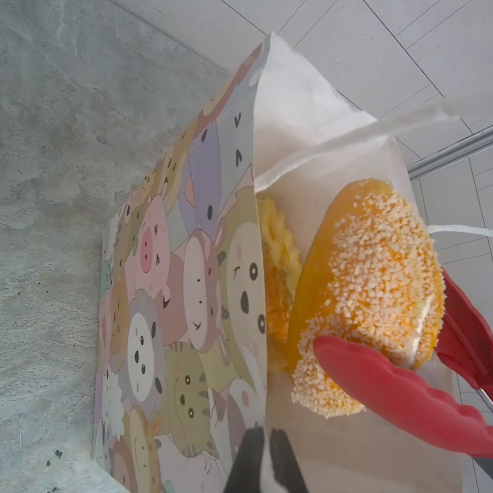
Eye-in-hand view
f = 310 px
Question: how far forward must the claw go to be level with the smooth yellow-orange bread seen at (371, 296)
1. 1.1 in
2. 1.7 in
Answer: 2. 1.7 in

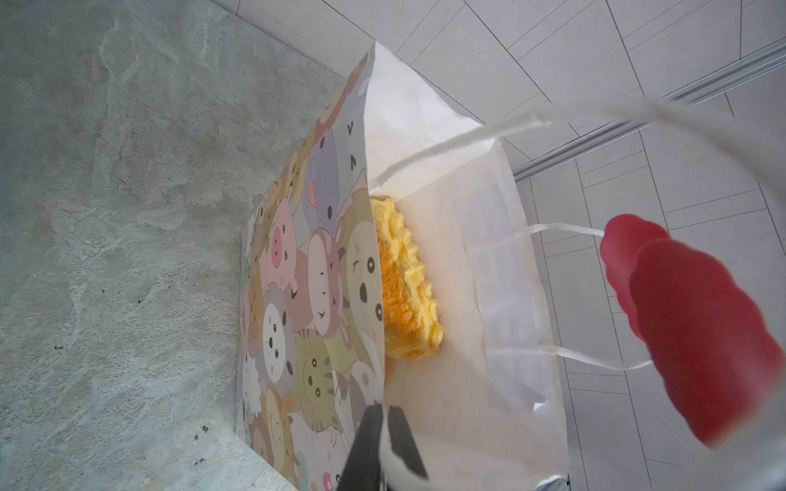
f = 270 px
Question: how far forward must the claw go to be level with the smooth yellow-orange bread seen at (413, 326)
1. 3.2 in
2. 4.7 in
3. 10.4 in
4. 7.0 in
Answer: 2. 4.7 in

